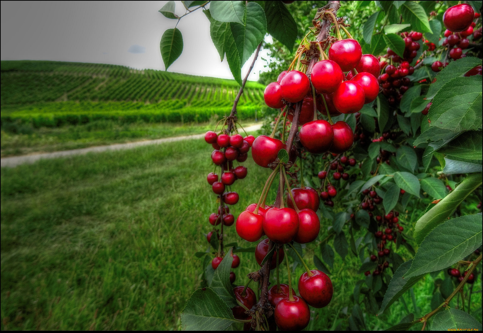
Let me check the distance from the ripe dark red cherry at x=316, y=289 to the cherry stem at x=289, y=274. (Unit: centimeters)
about 2.5 cm
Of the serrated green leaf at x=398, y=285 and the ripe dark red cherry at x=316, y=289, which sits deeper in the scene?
the serrated green leaf
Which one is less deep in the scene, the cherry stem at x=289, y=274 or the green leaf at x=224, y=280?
the cherry stem
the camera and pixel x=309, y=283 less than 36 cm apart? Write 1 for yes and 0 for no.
1
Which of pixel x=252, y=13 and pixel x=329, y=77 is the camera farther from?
pixel x=252, y=13
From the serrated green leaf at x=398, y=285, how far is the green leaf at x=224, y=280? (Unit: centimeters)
about 12.6 cm
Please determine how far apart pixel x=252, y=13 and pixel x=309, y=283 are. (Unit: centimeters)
about 17.7 cm
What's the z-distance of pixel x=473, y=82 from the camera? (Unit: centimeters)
about 16.5 cm
